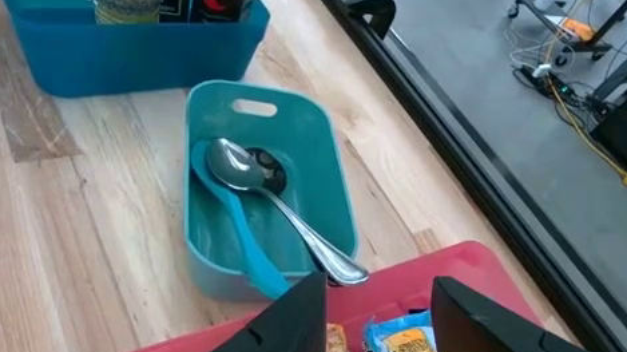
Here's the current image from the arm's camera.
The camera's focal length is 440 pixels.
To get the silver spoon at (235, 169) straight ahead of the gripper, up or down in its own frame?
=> down
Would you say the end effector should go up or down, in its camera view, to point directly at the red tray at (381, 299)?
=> down
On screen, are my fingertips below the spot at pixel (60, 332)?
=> nope
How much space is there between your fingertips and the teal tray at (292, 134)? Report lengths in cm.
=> about 26.5 cm
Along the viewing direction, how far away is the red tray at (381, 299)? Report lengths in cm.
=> about 27.9 cm
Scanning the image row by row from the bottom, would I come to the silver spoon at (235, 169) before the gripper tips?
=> nope
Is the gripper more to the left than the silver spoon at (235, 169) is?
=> nope
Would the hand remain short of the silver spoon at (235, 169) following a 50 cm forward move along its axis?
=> nope
